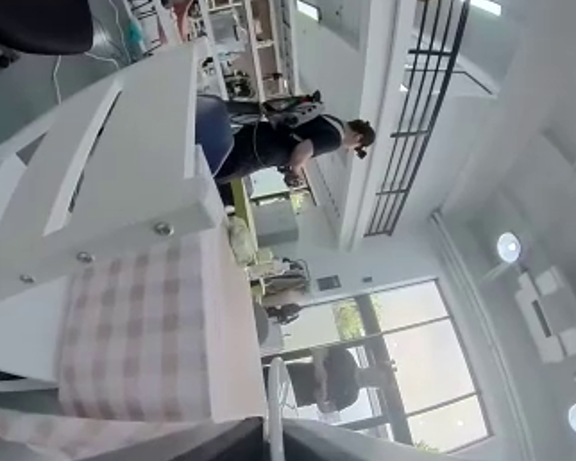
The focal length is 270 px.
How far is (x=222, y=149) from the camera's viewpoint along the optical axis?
4.204 feet

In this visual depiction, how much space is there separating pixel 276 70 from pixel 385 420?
5.542 m

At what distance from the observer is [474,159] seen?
14.757 feet

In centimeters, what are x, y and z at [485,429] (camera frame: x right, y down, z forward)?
(372.9, 341.4, 346.3)

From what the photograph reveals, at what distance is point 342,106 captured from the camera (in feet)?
13.068

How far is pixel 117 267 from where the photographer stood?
1.628ft

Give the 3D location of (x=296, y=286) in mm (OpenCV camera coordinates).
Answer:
(160, 1074, 5112)

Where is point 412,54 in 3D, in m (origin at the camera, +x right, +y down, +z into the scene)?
(1.550, -2.281, 3.126)

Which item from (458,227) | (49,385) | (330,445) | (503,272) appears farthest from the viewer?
(458,227)

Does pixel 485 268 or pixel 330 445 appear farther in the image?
pixel 485 268

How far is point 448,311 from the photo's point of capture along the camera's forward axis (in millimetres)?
4865

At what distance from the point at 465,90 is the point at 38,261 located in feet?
16.932

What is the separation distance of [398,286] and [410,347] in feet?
4.134

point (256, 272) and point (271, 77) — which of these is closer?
point (256, 272)

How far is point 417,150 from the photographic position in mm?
4351

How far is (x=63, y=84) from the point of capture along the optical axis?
1161 millimetres

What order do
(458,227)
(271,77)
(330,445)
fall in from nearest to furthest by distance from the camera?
1. (330,445)
2. (271,77)
3. (458,227)

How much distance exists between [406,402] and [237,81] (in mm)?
5621

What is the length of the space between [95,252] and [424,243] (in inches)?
252.95

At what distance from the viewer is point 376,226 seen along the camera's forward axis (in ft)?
18.978

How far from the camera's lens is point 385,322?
15.993ft

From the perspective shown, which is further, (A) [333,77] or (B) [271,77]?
(A) [333,77]

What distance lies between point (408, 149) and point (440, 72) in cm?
129.2
